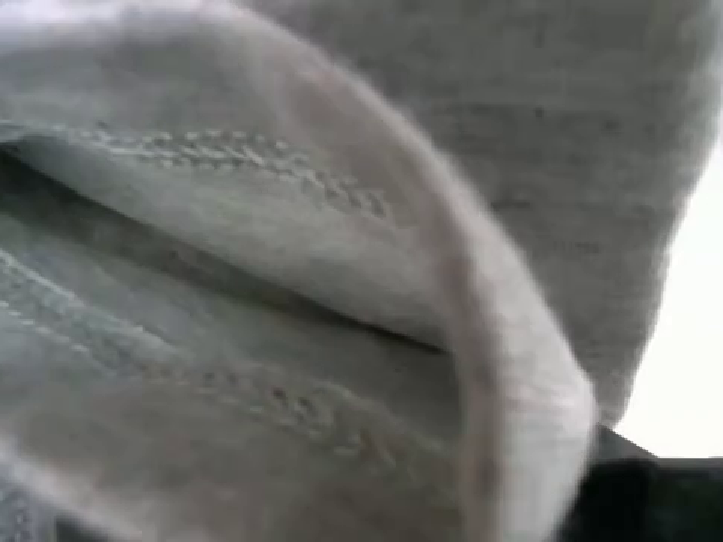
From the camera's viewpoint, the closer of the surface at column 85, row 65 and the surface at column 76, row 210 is the surface at column 85, row 65.
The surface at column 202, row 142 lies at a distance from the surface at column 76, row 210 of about 4 cm.
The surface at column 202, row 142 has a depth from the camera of 8 cm.
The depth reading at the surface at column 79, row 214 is 10 cm.
